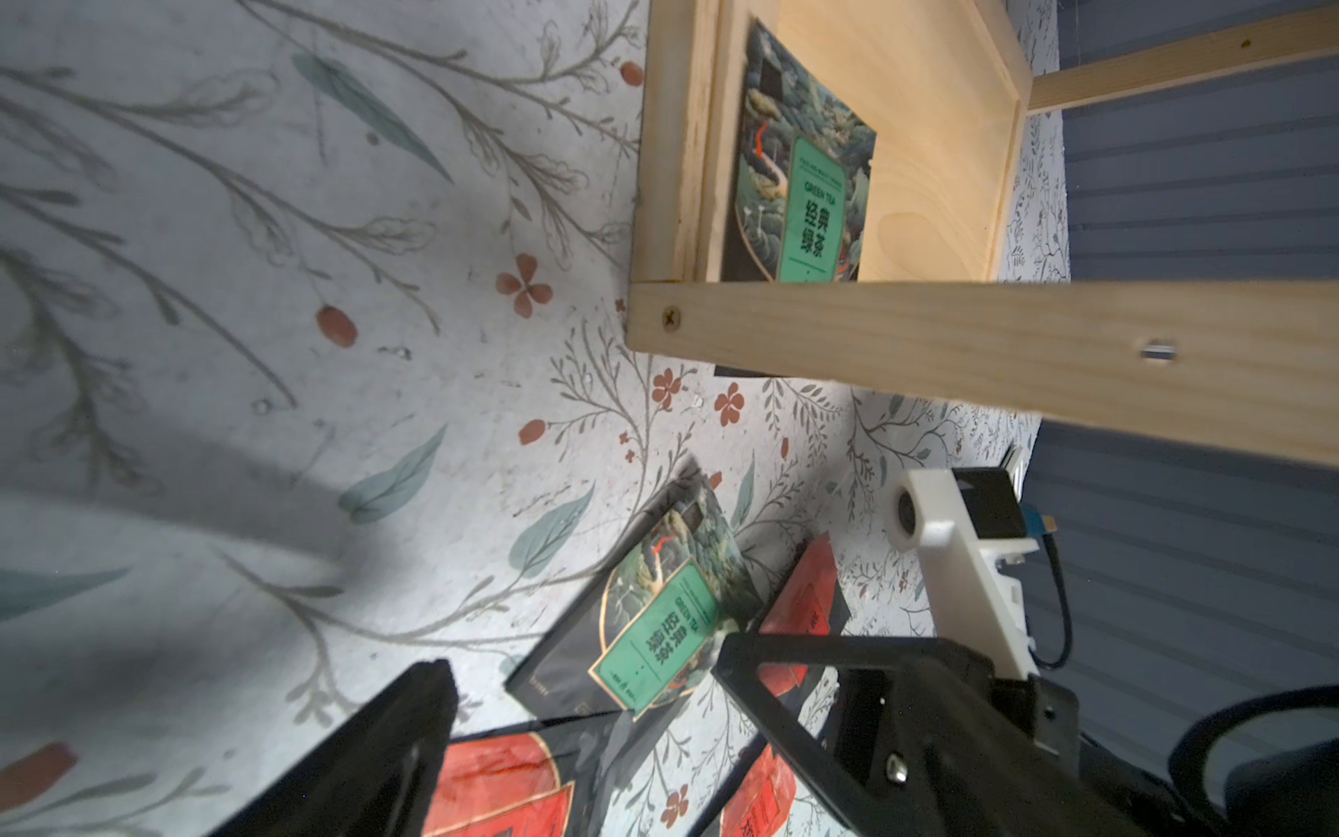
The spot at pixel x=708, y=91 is 1.7 cm above the table.
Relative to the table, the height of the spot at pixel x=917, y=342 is 8.3 cm.
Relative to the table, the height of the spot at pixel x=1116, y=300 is 10.9 cm.
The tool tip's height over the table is 5.7 cm.
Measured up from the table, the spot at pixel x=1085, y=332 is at 10.6 cm.
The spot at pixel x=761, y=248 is 2.5 cm above the table.
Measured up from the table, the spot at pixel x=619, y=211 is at 0.0 cm.
